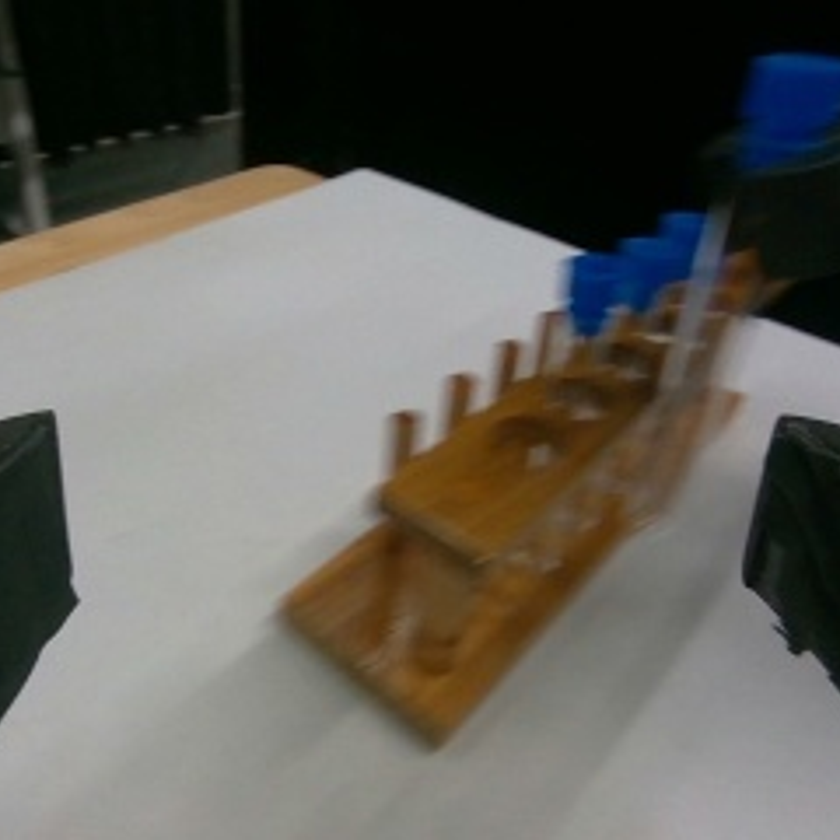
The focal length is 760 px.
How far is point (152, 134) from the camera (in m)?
2.43
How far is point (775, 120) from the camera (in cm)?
14.4
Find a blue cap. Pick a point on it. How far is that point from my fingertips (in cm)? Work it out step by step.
Where the fingertips would meet: at (400, 472), depth ~ 11.4 cm
Blue cap: at (796, 92), depth ~ 13.9 cm
Forward = object depth - fingertip depth = 13.9 - 11.4 = 2.5 cm
Right of the fingertips ~ 7.5 cm
Down from the fingertips ~ -6.8 cm
Straight-line distance = sqrt(forward**2 + right**2 + down**2) = sqrt(2.5**2 + 7.5**2 + (-6.8)**2) = 10.4 cm
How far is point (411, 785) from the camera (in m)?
0.22
